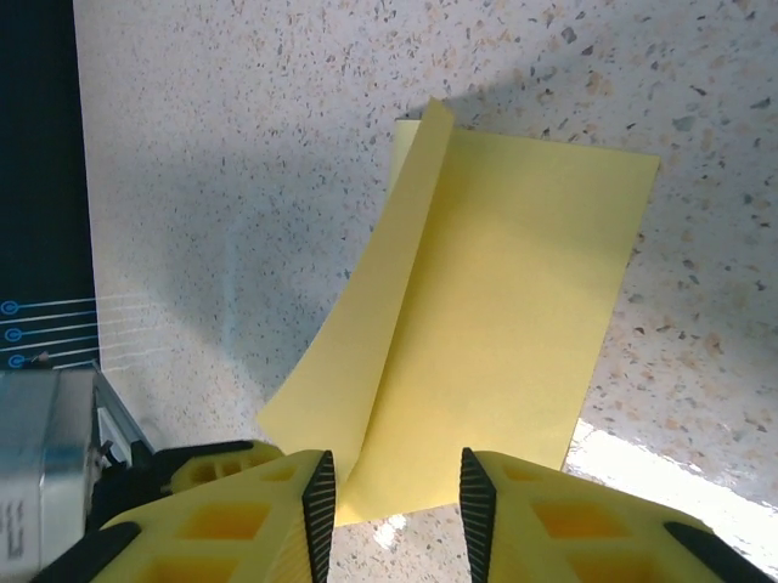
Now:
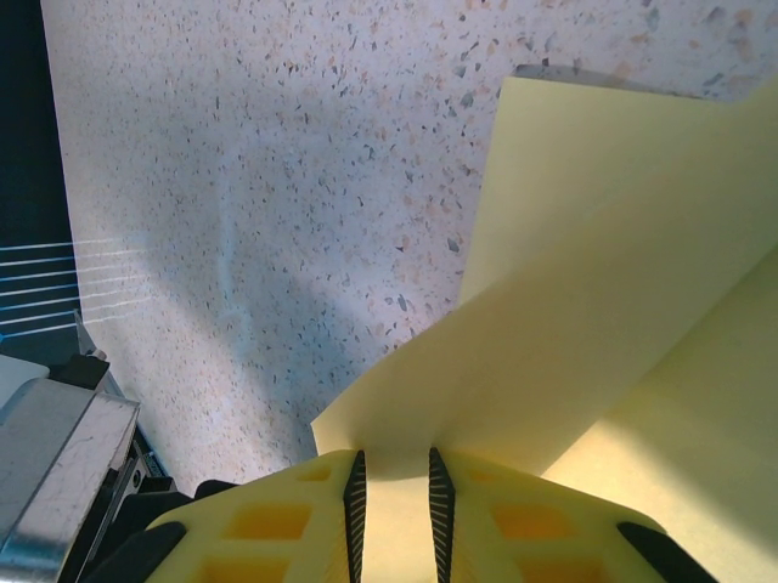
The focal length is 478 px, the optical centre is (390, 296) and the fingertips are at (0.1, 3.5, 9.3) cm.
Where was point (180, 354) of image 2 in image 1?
[192, 367]
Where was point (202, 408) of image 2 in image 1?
[210, 409]
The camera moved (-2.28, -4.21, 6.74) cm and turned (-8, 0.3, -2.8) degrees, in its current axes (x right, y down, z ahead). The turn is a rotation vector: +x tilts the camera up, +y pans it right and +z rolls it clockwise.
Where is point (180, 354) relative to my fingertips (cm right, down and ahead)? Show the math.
Same point in image 1: (192, 367)
Lens distortion: small
Without the rotation = (192, 367) rotated by (8, -0.3, 2.8) degrees = (189, 290)
Shift in y = 290 − 354 = -64 px
Pixels from centre = 290 − 296 = -6 px
Depth = (focal length × move down − pixels from centre × move ahead) ÷ shift = (478 × (-4.21) − (-6) × 6.74) ÷ (-64) = (-2012.38 − (-40.44)) ÷ (-64) = -1971.94 ÷ (-64) = 30.8 cm
Right of the camera ≈ -13.7 cm
Down from the camera ≈ 3.7 cm
From the fingertips = (right, down, depth) − fingertips = (-13.7, 3.7, 30.8) − (0.1, 3.5, 9.3) = (-13.8, 0.2, 21.5) cm
Between the fingers? no
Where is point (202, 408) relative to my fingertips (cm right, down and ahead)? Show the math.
Same point in image 1: (210, 409)
Lens distortion: small
Without the rotation = (210, 409) rotated by (8, -0.3, 2.8) degrees = (207, 332)
Shift in y = 332 − 408 = -76 px
Pixels from centre = 332 − 296 = 36 px
Depth = (focal length × move down − pixels from centre × move ahead) ÷ shift = (478 × (-4.21) − 36 × 6.74) ÷ (-76) = (-2012.38 − 242.64) ÷ (-76) = -2255.02 ÷ (-76) = 29.7 cm
Right of the camera ≈ -11.8 cm
Down from the camera ≈ 7.0 cm
From the fingertips = (right, down, depth) − fingertips = (-11.8, 7.0, 29.7) − (0.1, 3.5, 9.3) = (-11.9, 3.5, 20.4) cm
Between the fingers? no
